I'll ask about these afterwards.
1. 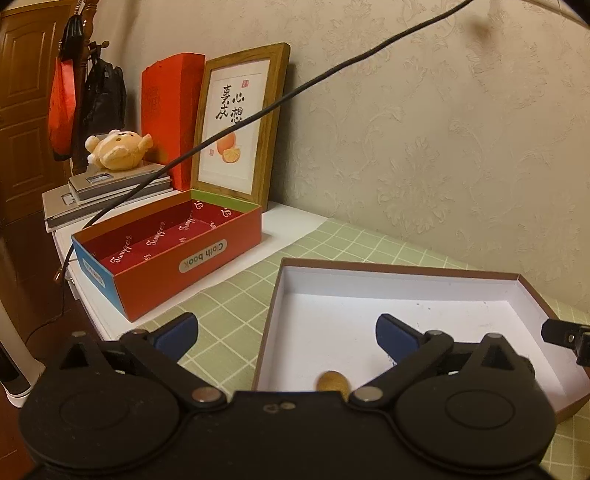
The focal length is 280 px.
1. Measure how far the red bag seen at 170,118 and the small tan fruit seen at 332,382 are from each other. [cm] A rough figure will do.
69 cm
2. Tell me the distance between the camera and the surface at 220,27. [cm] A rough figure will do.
52 cm
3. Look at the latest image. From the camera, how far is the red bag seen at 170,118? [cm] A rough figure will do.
60 cm
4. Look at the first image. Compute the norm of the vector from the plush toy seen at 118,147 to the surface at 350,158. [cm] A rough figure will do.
56 cm
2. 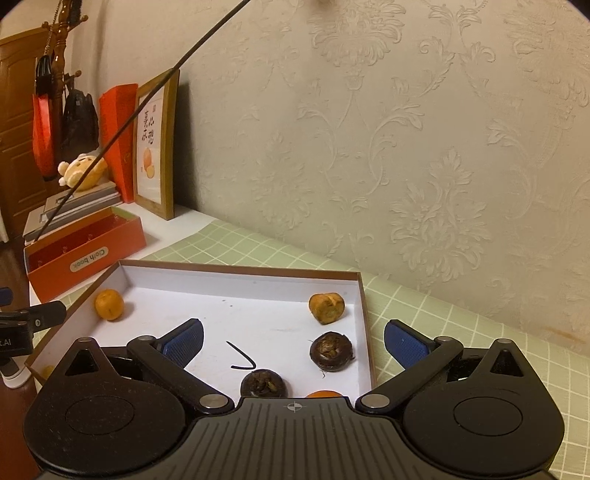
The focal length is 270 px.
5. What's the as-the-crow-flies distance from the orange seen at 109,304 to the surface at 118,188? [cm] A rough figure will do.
63 cm
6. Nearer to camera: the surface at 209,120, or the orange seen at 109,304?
the orange seen at 109,304
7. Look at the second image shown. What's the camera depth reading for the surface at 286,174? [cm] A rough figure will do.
44 cm
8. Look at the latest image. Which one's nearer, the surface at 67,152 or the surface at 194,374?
the surface at 194,374
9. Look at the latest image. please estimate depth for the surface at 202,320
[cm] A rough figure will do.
30 cm
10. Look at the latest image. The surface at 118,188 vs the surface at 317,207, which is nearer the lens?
the surface at 317,207
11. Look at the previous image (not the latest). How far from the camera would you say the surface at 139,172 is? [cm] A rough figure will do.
60 cm
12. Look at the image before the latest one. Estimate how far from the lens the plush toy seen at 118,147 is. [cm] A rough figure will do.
57 cm
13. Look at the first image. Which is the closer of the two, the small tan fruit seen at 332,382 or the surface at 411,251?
the small tan fruit seen at 332,382
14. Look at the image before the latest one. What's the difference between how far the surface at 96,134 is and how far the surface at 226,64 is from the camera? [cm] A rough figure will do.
27 cm
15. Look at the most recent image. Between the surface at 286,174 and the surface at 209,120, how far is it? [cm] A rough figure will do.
22 cm
